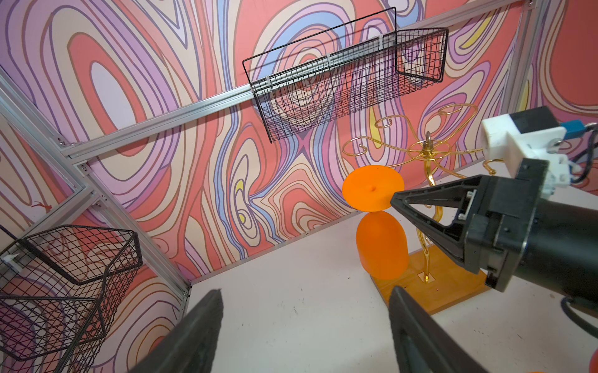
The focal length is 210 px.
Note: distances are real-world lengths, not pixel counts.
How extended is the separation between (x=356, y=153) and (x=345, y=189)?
1.367 ft

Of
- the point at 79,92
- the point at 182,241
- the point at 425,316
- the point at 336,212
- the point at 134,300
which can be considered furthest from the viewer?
the point at 336,212

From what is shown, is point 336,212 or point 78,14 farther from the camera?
point 336,212

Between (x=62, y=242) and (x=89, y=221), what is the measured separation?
0.079 metres

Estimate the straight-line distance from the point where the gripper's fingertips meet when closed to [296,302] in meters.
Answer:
0.496

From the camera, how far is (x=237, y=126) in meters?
0.547

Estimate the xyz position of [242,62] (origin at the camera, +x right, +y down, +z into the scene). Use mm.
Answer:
(-135, -267, 492)

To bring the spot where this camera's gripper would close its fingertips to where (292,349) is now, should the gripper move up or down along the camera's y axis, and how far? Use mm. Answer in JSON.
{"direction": "down", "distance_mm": 287}

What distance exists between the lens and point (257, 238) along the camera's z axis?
2.326 ft

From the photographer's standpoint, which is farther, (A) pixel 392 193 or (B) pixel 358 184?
(B) pixel 358 184

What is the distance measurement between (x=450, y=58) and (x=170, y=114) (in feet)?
2.529

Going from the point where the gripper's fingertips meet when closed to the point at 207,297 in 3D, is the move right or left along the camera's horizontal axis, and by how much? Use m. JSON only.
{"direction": "left", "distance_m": 0.038}

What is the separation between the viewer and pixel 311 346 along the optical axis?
447mm

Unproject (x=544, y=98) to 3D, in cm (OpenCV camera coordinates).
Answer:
(72.7, -23.7, 62.0)

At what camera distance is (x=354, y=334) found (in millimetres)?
442

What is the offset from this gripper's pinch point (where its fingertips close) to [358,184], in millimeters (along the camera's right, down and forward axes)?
(78, -49, 184)

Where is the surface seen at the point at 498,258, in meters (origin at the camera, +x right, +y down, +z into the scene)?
(0.142, 0.050, 0.149)

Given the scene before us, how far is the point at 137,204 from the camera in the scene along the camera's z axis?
0.558m

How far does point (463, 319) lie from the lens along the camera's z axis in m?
0.406

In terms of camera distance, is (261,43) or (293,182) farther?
(293,182)

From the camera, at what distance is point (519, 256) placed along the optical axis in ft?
0.425

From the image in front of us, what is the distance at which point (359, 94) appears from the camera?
23.34 inches

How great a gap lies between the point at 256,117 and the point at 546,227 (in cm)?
53.4

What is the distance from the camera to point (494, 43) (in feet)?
2.013

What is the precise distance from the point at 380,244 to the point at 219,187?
46.3cm

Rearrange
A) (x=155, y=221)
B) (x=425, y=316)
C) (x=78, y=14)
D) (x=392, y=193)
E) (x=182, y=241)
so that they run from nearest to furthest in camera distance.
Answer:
1. (x=425, y=316)
2. (x=392, y=193)
3. (x=78, y=14)
4. (x=155, y=221)
5. (x=182, y=241)

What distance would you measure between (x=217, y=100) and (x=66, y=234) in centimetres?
40.2
